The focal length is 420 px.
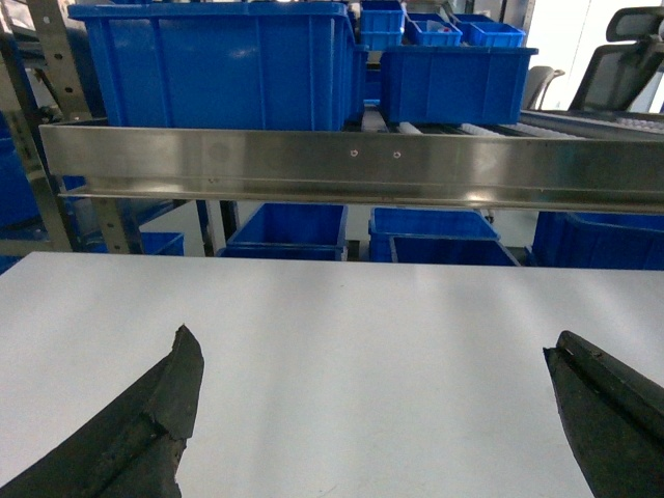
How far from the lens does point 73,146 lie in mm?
584

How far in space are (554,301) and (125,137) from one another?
2.024ft

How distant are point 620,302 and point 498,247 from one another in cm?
70.6

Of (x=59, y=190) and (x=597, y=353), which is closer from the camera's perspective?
(x=597, y=353)

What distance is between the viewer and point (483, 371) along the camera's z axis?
17.16 inches

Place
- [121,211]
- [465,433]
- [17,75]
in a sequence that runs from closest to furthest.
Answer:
[465,433]
[17,75]
[121,211]

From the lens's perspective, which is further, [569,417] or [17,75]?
[17,75]

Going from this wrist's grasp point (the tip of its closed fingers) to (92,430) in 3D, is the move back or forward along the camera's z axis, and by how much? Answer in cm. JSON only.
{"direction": "back", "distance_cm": 2.6}

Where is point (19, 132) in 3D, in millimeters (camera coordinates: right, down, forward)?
(-521, -206, 679)

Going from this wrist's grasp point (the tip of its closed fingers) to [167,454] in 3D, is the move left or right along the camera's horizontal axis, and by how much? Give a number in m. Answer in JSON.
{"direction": "left", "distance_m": 0.044}

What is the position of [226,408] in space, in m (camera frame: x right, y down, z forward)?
(-0.107, 0.141, 0.394)

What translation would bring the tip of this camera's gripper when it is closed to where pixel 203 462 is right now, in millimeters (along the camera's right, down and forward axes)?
(-122, 147, 247)

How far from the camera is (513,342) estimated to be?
476 millimetres

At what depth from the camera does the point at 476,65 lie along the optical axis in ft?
3.108

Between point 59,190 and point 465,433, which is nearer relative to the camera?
point 465,433

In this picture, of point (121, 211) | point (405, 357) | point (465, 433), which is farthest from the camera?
point (121, 211)

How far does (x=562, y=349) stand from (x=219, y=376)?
38.9cm

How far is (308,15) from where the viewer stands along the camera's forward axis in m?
0.505

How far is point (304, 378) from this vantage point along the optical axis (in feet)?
1.402

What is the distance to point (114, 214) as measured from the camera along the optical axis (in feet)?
2.510

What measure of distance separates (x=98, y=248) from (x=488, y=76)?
929 millimetres

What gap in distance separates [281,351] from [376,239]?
928 mm

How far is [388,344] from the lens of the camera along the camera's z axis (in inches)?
18.52

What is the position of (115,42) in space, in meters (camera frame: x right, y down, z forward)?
(-0.289, -0.281, 0.539)

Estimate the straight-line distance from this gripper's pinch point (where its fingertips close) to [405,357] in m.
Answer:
0.369

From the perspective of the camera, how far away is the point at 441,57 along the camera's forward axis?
3.093ft

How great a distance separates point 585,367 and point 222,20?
567 millimetres
